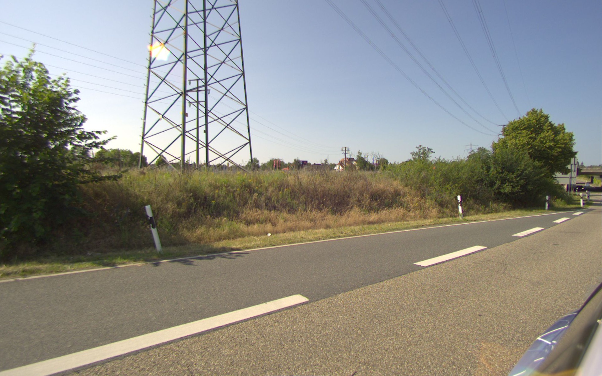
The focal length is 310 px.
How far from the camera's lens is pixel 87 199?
8.73m

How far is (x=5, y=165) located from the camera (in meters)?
6.60

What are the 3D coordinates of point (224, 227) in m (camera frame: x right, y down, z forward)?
(-2.28, 1.30, 9.79)

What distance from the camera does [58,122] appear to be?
7.99 m

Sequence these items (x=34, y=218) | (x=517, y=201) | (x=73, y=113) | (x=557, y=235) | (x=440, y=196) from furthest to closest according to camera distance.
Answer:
1. (x=517, y=201)
2. (x=440, y=196)
3. (x=557, y=235)
4. (x=73, y=113)
5. (x=34, y=218)

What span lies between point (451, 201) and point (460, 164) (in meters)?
5.31

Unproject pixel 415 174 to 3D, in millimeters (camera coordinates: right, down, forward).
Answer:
(7199, -542, 18833)

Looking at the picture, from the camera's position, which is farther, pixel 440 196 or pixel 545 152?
pixel 545 152

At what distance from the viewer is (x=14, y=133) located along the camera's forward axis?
7.64 m

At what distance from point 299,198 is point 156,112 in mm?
15610

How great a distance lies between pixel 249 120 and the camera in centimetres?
2546

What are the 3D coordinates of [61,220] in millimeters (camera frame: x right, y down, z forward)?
(-5708, 835, 7549)

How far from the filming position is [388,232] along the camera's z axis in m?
10.2

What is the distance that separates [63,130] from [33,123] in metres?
0.66

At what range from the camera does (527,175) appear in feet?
68.7

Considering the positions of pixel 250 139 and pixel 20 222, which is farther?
pixel 250 139

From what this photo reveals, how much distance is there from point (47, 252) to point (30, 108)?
3.20 metres

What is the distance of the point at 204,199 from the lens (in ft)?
36.5

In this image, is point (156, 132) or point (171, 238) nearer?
point (171, 238)

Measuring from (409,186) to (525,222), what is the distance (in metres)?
6.05

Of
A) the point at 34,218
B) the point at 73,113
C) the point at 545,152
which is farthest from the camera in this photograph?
the point at 545,152

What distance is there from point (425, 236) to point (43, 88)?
10731 millimetres

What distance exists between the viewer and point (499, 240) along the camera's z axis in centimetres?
882
